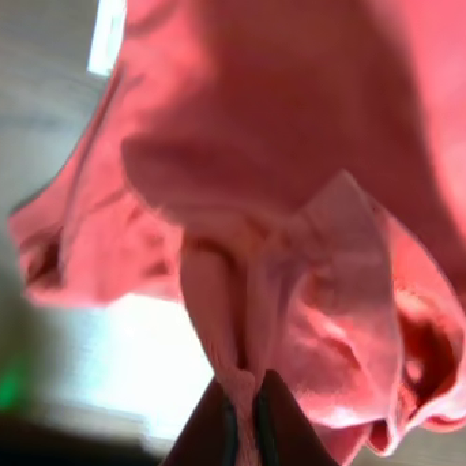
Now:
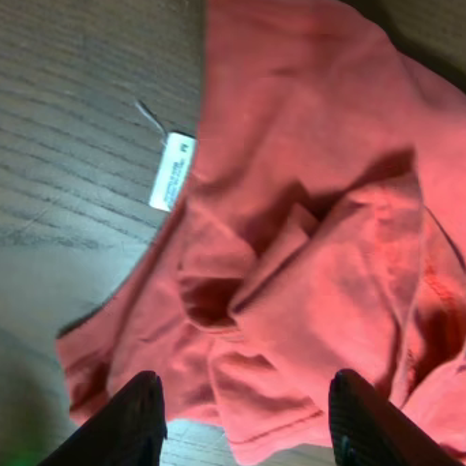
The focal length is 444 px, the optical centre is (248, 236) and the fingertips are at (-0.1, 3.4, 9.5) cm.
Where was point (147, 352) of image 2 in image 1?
[96, 223]
